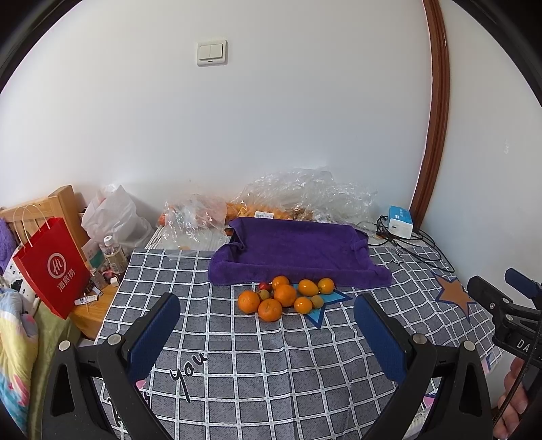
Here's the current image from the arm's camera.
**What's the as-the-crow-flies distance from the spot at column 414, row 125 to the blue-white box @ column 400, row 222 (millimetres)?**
about 380 millimetres

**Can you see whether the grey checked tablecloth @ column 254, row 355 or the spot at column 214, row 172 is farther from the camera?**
the spot at column 214, row 172

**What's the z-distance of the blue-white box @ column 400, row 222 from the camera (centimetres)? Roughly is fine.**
about 59 centimetres

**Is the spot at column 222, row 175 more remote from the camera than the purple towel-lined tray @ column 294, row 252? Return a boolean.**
true

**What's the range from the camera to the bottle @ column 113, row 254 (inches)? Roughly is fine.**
about 18 inches

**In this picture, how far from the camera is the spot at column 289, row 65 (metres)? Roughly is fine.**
about 0.46 metres

